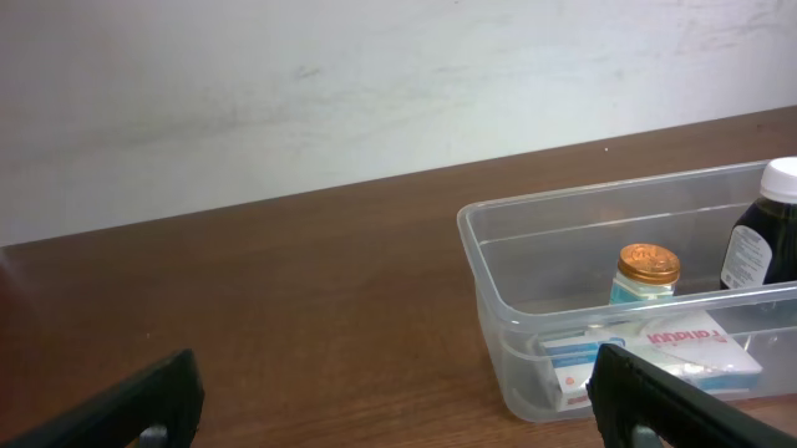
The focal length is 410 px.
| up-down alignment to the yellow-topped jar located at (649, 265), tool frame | 3.4 inches down |
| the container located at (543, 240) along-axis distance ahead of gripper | 8.5 inches |
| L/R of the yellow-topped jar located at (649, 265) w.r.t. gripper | Right |
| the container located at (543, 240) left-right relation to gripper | Right |
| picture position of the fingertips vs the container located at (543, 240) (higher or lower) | Lower |
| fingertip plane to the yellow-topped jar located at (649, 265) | 7.2 inches |
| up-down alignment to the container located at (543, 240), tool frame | 3.3 inches down |
